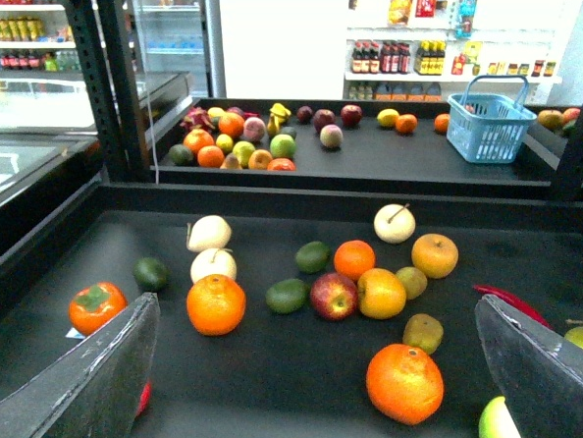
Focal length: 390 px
From this vantage point, how far off is the lemon at (225, 141)? [mm] -> 1304 millimetres
How far away from the viewer does the point at (50, 195) sit? [mm] -> 819 millimetres
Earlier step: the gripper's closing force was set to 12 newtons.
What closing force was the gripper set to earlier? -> It was set to 12 newtons.
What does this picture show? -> A robot's gripper reaches over a dark display surface scattered with fruit and vegetables in a shop-like setting, with more produce, a light blue basket and shelves of bottles behind.
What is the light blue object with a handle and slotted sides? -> It is a shopping basket.
